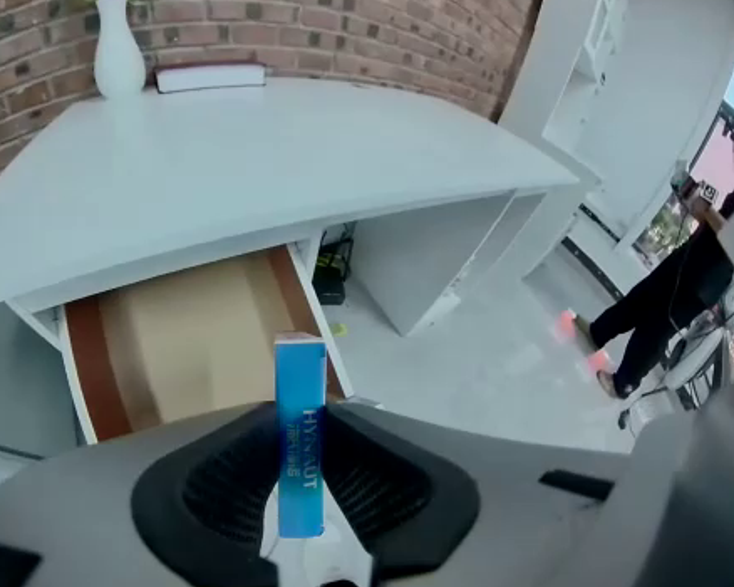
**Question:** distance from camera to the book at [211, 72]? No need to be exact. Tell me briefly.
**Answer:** Approximately 369mm.

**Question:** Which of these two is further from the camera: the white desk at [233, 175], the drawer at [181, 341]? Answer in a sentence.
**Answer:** It would be the drawer.

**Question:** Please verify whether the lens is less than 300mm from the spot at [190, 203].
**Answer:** yes

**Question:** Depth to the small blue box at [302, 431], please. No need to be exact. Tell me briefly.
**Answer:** About 99mm.

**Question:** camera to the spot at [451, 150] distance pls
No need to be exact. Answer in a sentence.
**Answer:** It's about 483mm away.

